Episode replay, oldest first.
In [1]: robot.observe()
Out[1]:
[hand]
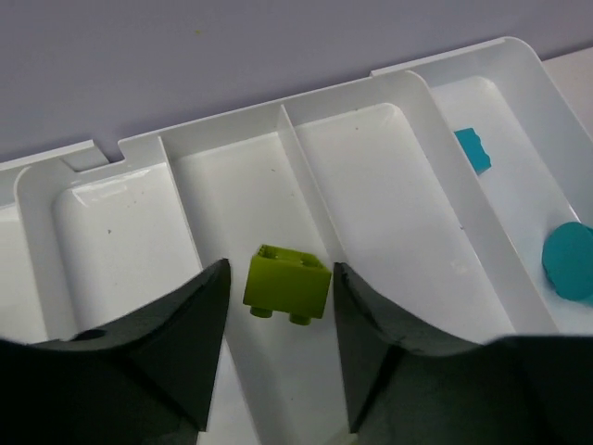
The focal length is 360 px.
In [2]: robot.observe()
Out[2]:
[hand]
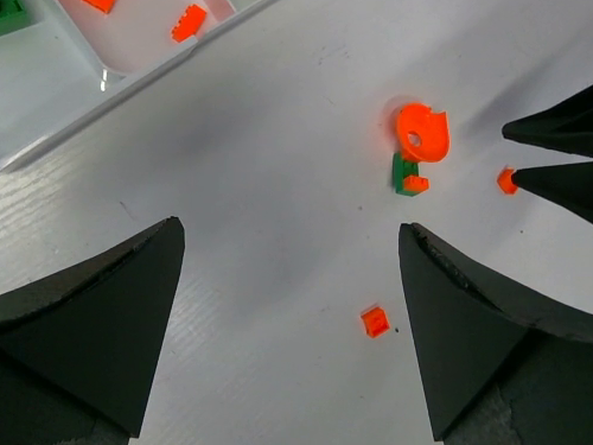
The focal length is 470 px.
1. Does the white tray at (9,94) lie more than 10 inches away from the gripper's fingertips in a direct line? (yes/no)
no
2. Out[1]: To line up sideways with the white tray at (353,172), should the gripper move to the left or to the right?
right
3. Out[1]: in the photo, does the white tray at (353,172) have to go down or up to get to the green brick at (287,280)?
down
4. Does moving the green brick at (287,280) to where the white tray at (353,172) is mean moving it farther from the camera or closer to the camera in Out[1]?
farther
